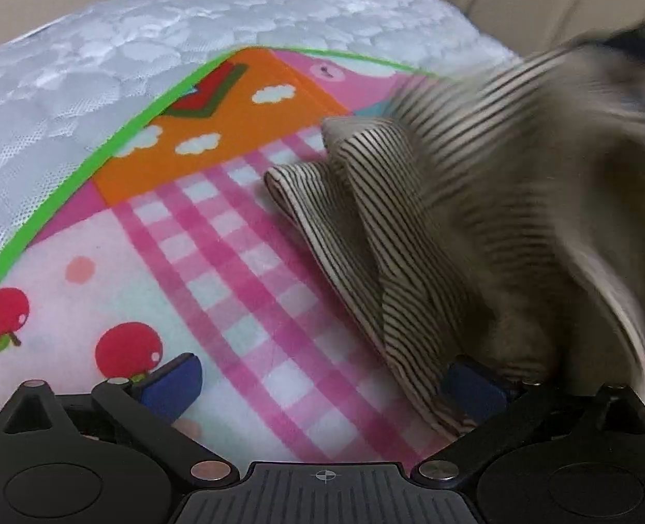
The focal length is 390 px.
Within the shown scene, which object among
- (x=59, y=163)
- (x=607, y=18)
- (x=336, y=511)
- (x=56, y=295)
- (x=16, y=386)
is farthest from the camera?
(x=607, y=18)

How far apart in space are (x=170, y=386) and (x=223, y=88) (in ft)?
0.742

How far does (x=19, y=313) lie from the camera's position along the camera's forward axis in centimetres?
12.8

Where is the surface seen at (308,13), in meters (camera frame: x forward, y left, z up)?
(0.418, 0.018, 0.312)

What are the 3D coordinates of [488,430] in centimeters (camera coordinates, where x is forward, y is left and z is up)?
(7.1, -3.5, -3.5)

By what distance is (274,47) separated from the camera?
0.323m

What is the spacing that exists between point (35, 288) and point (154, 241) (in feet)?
0.207

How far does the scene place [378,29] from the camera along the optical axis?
1.453 ft

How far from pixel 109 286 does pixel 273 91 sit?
0.193m

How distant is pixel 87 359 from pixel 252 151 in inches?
6.14

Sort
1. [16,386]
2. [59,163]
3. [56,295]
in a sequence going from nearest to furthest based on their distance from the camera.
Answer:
[16,386] → [56,295] → [59,163]

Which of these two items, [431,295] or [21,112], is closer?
[431,295]

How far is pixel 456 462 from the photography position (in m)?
0.062

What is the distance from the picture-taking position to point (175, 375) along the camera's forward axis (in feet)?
0.389

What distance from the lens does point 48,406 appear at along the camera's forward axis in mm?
68

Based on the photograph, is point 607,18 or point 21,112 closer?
point 21,112

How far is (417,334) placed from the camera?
0.155 m

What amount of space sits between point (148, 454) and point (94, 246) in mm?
129

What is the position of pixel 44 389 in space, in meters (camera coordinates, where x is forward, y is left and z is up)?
(0.076, 0.070, -0.032)

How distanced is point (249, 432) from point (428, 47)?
0.503m

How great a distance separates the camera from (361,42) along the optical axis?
0.401m

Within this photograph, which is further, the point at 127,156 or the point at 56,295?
the point at 127,156

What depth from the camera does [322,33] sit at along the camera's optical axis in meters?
0.384
